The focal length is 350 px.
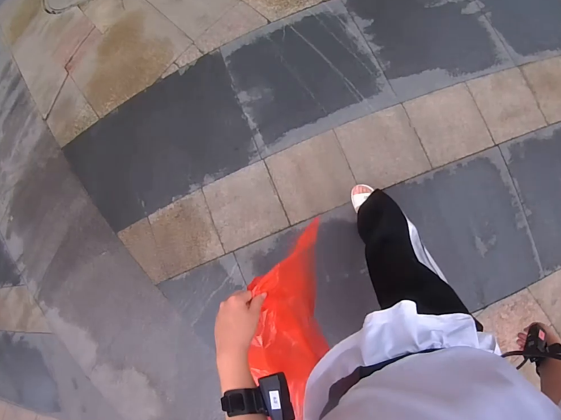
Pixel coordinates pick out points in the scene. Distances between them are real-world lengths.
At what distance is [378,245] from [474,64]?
39.29 inches

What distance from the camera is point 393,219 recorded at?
3.496 ft

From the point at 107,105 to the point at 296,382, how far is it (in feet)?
5.64

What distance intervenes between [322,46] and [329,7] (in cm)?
22.5

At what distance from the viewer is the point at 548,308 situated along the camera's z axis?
3.785 feet

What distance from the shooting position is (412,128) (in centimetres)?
132.4

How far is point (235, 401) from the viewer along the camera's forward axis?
40.6 centimetres

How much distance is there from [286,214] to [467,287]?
808 mm

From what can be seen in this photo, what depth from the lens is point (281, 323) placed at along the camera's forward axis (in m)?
0.61

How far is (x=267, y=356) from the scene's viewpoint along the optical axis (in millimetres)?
615

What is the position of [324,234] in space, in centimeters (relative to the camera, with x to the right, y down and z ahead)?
(17.2, 9.6, 135.8)

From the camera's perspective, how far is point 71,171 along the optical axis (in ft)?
5.75

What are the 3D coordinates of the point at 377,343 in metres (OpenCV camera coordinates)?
(0.122, 0.170, 0.409)

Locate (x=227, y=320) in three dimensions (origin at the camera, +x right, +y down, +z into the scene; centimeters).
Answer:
(-7.7, 15.2, 47.1)

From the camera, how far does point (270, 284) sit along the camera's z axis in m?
0.56

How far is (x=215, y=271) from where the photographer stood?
1523mm

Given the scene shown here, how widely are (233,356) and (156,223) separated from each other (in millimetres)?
1283
